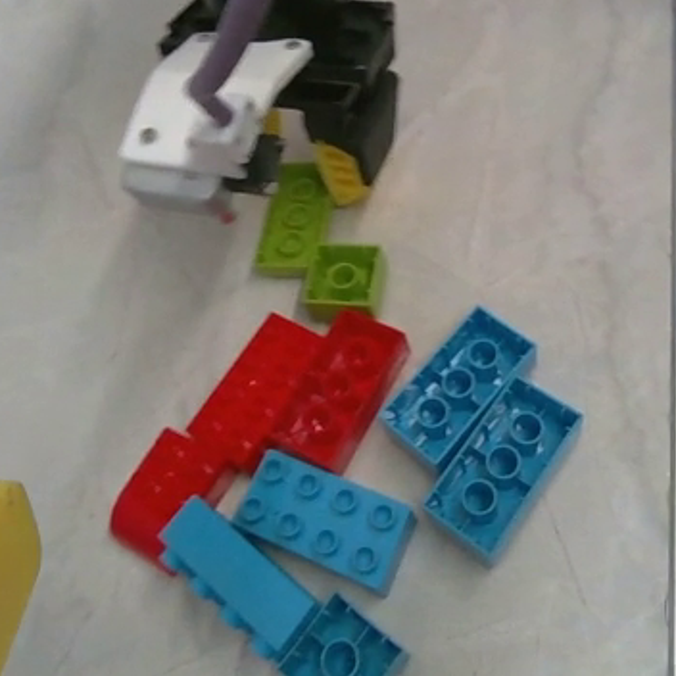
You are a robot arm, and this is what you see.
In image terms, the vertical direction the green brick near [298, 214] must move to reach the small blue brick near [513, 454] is down.
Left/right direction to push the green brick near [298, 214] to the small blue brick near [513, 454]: right.
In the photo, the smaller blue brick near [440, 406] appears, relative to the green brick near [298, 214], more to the right.
